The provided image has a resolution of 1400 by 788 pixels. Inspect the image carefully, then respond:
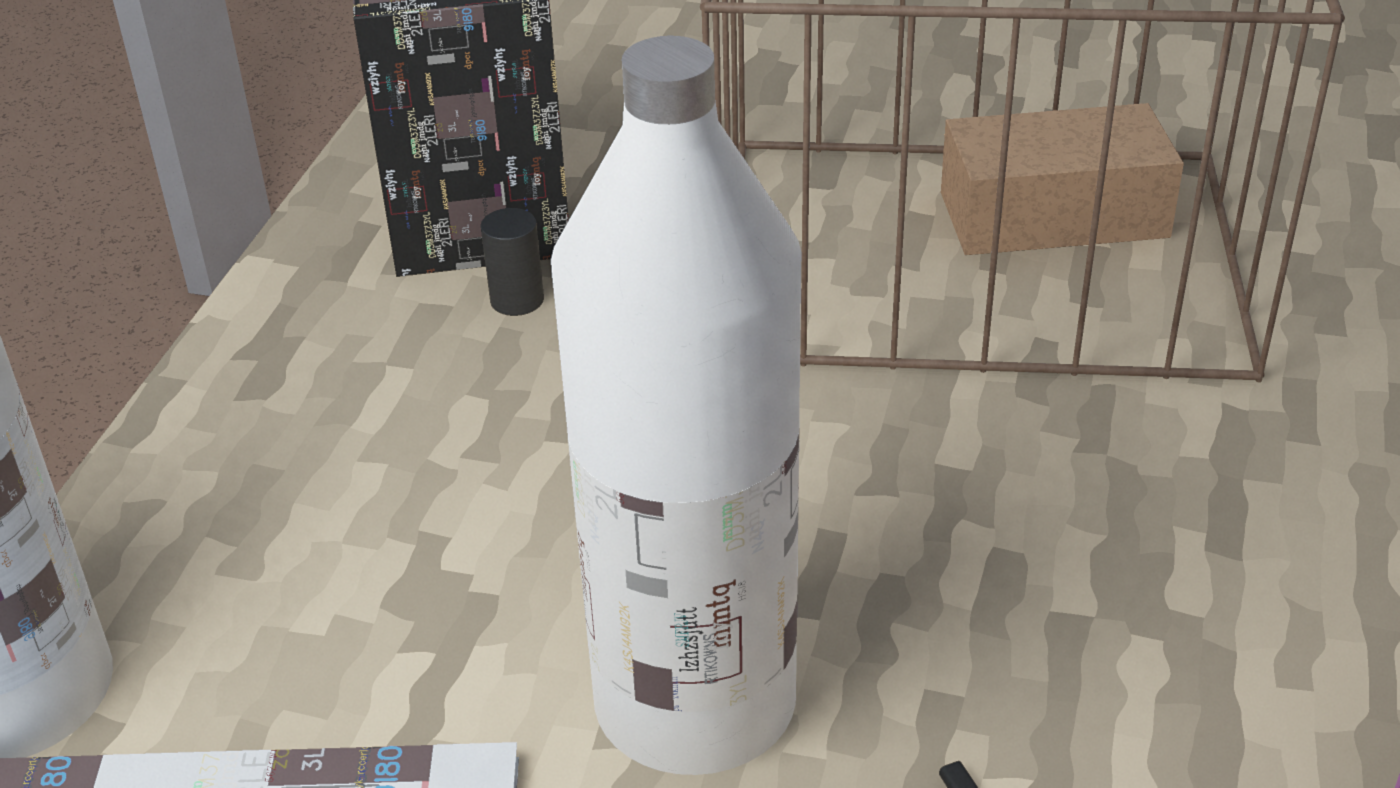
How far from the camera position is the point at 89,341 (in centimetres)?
207.4

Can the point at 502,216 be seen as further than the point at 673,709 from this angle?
Yes

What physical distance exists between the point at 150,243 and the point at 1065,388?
61.70 inches

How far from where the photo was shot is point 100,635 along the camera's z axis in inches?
30.92

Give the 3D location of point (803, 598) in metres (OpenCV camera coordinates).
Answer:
(0.047, 0.094, 0.823)

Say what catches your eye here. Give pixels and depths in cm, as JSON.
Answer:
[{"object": "cylinder", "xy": [512, 261], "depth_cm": 97.0}, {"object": "bottle", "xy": [683, 426], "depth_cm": 62.5}]

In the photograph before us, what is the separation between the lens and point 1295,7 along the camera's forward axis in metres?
1.242

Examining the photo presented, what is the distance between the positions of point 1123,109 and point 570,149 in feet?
1.106

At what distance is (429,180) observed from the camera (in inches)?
38.86

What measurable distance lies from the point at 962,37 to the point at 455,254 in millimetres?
410

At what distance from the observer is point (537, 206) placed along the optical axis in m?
1.009

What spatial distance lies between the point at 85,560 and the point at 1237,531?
0.546 meters

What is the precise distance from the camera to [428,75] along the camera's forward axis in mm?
947

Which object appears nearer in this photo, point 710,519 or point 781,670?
point 710,519

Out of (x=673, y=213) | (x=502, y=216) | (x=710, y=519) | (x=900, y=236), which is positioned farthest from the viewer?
(x=502, y=216)

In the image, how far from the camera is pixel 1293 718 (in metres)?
0.762

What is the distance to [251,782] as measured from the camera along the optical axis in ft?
2.417

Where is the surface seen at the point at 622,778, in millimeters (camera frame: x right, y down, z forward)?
(-32, 160, 747)
